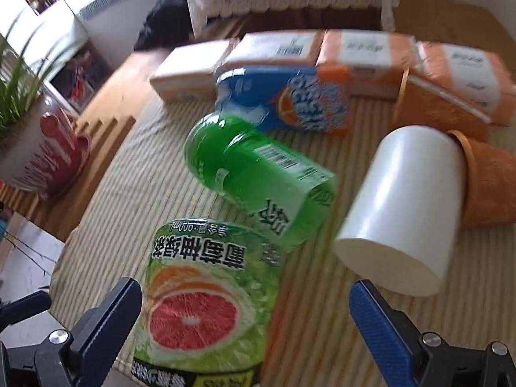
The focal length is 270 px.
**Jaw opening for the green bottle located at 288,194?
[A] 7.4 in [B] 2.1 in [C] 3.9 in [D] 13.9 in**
[B] 2.1 in

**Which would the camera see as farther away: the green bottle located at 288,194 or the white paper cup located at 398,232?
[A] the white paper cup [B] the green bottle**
[B] the green bottle

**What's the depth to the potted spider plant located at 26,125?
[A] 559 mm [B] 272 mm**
[B] 272 mm

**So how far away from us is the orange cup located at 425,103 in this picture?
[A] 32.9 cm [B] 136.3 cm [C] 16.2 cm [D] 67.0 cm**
[C] 16.2 cm

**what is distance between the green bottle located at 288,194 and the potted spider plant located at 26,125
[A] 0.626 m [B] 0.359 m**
[B] 0.359 m

